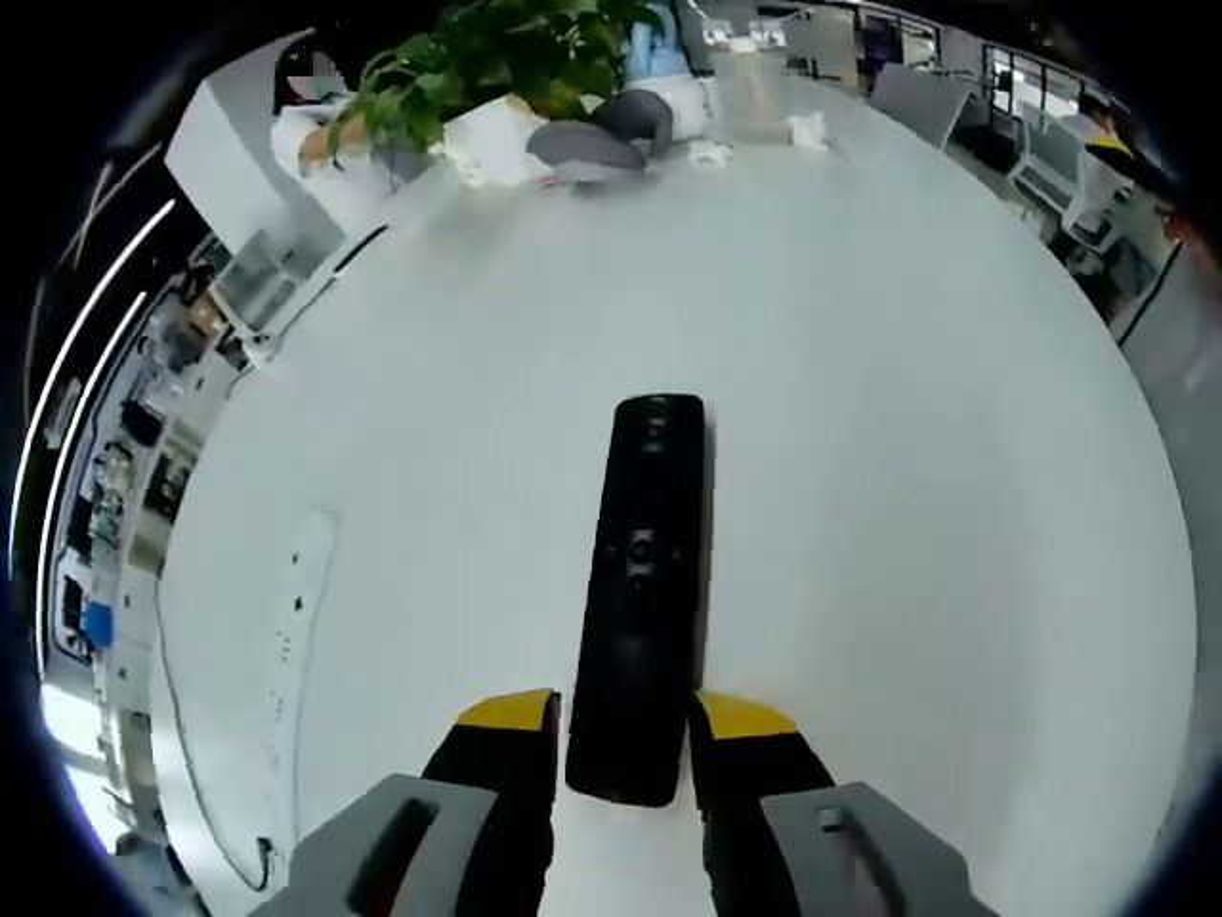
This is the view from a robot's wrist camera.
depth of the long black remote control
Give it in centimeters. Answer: Around 13.0 cm
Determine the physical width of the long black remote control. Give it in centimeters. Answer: Around 3.8 cm
